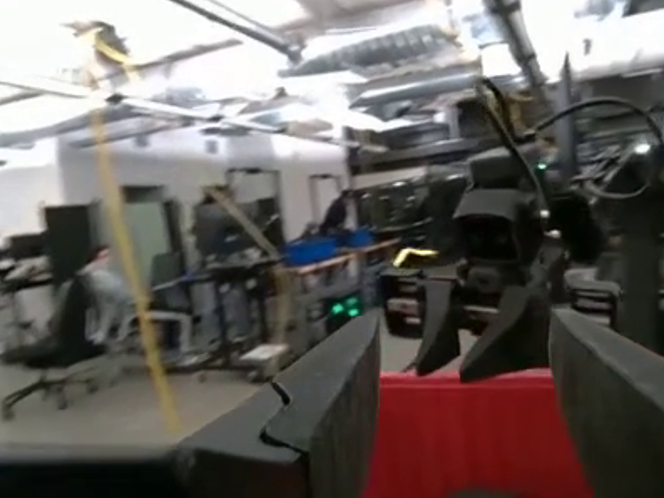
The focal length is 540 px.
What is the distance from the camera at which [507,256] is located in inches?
15.39

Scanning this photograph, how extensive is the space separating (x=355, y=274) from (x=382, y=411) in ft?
16.571

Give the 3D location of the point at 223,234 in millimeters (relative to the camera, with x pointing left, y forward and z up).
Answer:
(833, 4412, 114)

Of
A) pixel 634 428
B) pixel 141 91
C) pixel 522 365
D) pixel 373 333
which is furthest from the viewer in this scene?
pixel 141 91

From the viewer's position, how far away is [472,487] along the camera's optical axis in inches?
21.70

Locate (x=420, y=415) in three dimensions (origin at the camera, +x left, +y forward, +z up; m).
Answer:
(-0.095, 0.574, -0.177)

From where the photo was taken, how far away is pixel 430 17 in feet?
13.519

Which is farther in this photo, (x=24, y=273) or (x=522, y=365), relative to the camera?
(x=24, y=273)

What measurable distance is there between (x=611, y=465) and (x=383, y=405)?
1.752ft

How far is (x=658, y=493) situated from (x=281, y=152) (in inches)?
237.47

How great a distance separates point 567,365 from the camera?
9.0 cm

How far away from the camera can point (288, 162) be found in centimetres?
597.2

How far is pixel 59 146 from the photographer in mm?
5786

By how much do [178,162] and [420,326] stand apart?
583.4 centimetres

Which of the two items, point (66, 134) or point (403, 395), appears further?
point (66, 134)

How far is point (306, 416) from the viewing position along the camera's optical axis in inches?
2.59

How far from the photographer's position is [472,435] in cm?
55.2

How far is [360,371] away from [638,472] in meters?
0.041

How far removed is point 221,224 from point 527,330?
13.713ft

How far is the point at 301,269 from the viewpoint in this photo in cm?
480.0

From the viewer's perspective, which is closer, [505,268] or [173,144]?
[505,268]

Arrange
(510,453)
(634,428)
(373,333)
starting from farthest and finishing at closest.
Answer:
(510,453) > (373,333) > (634,428)

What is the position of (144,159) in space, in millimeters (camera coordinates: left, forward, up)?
(1911, 5906, 931)
